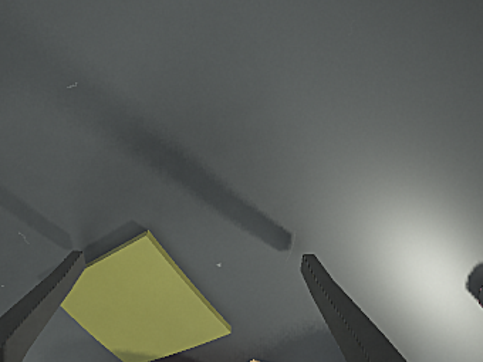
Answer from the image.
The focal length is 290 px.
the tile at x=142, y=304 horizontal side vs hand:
left
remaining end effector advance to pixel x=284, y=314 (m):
0.009
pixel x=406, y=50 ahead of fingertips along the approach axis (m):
0.005
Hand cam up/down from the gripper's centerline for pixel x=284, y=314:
down
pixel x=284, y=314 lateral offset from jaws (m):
right: 0.052
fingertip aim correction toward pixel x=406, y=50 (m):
right: 0.101, up: 0.103
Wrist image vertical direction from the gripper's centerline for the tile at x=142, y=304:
down
